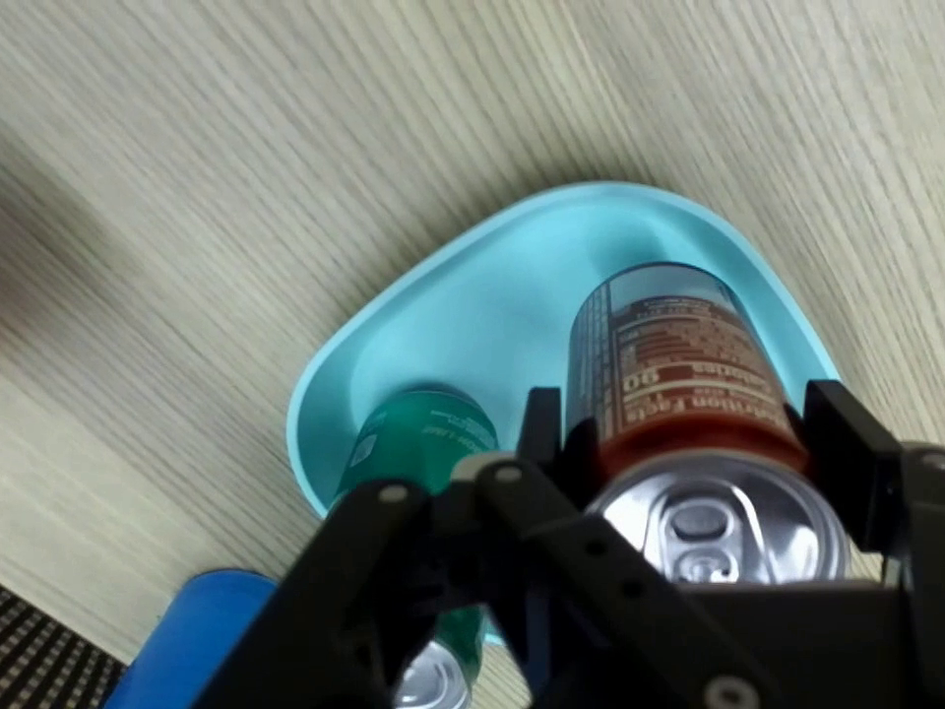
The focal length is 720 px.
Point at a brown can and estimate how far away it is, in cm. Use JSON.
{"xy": [674, 385], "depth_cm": 15.1}
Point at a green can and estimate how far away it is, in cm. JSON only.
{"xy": [429, 426], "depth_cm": 25.7}
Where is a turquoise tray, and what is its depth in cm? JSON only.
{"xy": [464, 328], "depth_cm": 26.4}
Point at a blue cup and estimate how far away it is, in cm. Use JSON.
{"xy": [223, 597], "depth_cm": 30.5}
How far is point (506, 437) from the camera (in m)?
0.29
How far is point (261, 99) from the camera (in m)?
0.22
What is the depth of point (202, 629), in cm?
28.6
